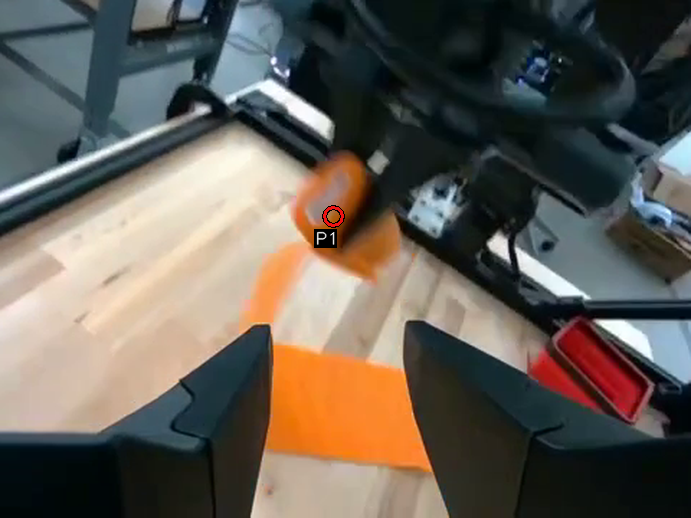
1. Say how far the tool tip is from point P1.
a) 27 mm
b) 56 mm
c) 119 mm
c)
